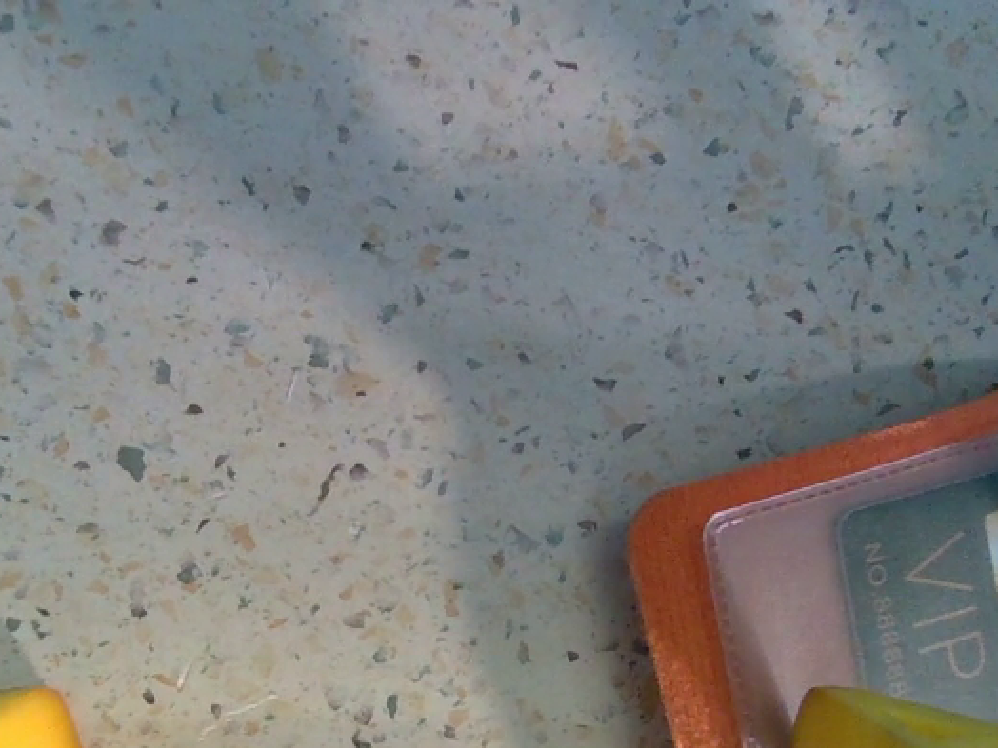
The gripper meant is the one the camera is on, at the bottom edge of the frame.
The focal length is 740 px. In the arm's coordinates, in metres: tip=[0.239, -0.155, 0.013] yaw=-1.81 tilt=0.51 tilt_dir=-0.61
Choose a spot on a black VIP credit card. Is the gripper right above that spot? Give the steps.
Black VIP credit card: at (932, 560)
Spot straight below the gripper: (414, 711)
Error right in the image: about 0.071 m
Error up in the image: about 0.019 m
Image right, in the arm's axes = (cos(yaw), sin(yaw)) = (cos(-1.81), sin(-1.81)) = (-0.237, -0.972)
Image up, in the arm's axes = (-sin(yaw), cos(yaw)) = (0.972, -0.237)
Move = error right * image right + error up * image up = 0.071 * (-0.237, -0.972) + 0.019 * (0.972, -0.237) = (0.002, -0.074) m
Goal = tip + move = (0.239, -0.155) + (0.002, -0.074) = (0.241, -0.229) m
Distance to move = sqrt(0.002^2 + (-0.074)^2) = 0.074 m
Lined up (within 0.02 m)? 0.074 >= 0.02, so no
